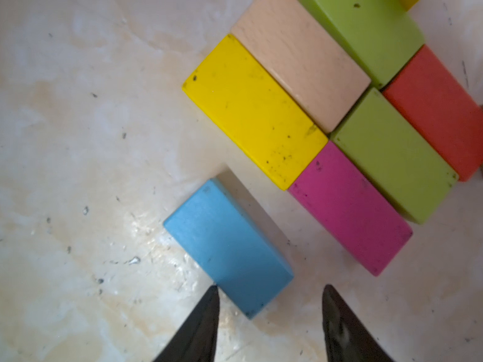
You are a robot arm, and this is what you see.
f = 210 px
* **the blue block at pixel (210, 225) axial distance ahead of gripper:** 0.010 metres
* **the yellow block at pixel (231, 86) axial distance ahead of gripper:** 0.032 metres
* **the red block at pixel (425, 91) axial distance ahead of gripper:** 0.042 metres
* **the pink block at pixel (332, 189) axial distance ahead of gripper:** 0.021 metres
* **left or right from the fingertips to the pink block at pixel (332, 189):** right
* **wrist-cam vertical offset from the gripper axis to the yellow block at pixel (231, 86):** up by 0.082 metres
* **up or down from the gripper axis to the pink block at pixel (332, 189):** up
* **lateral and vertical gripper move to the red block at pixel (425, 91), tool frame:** right by 0.073 metres, up by 0.080 metres
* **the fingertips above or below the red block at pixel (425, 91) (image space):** below
